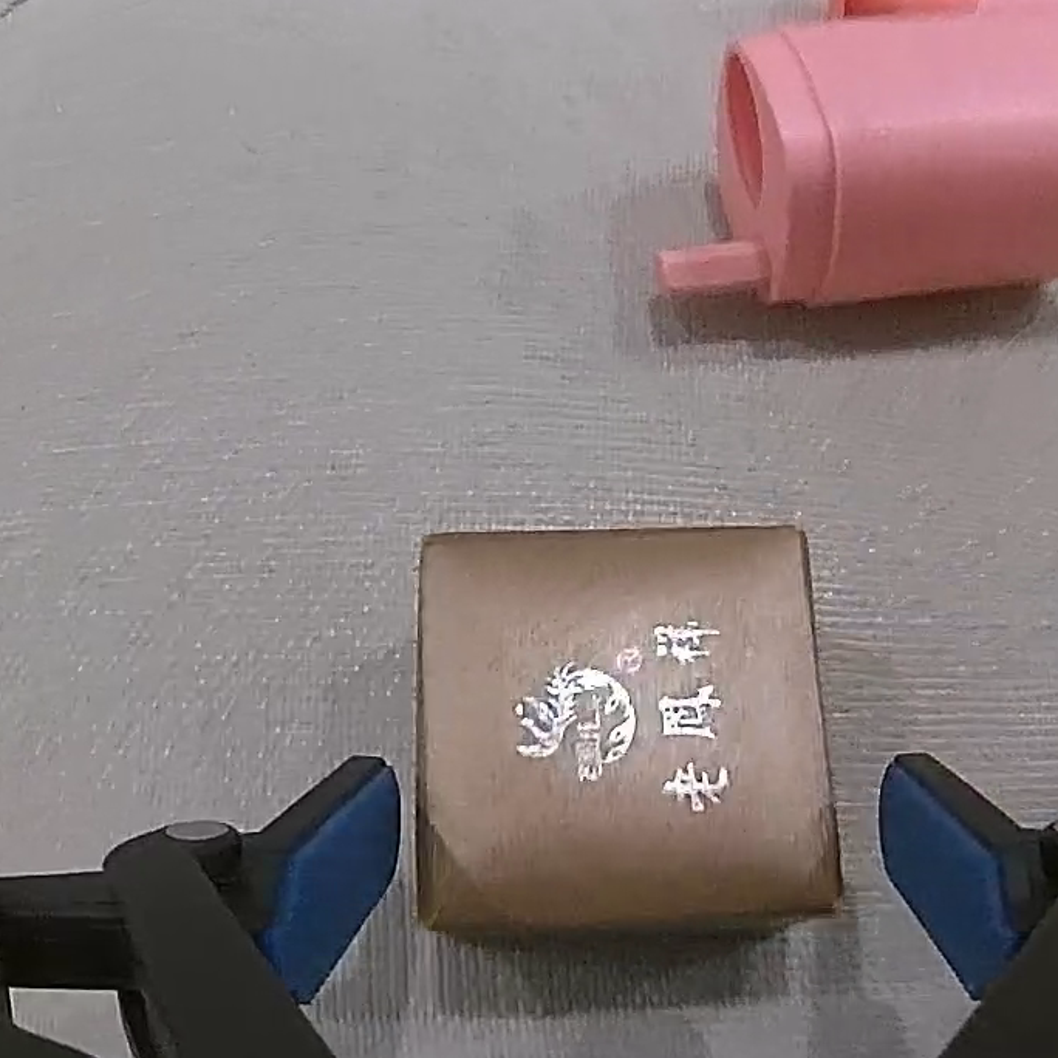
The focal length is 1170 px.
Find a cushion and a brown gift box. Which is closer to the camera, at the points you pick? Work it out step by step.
Cushion: pixel (286, 235), depth ≈ 26.6 cm
Brown gift box: pixel (621, 710), depth ≈ 14.7 cm
Depths: 14.7 < 26.6
Closer to the camera: brown gift box
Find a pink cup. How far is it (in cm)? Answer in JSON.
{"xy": [887, 152], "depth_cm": 21.0}
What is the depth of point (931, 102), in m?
0.211
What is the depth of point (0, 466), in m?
0.234
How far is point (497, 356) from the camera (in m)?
0.250
